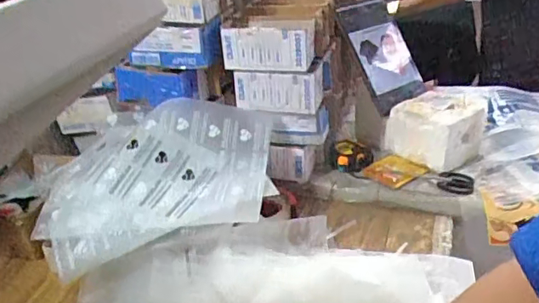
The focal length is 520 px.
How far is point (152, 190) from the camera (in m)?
0.833
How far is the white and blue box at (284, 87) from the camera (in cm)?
96.8
